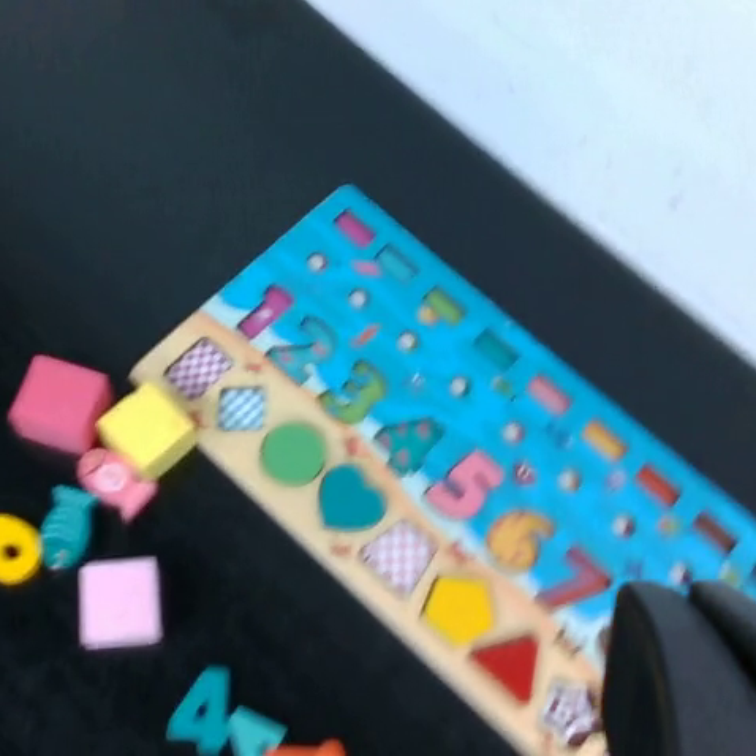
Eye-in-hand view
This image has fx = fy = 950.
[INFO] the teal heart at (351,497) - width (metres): 0.033
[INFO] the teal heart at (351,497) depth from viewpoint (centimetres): 50.0
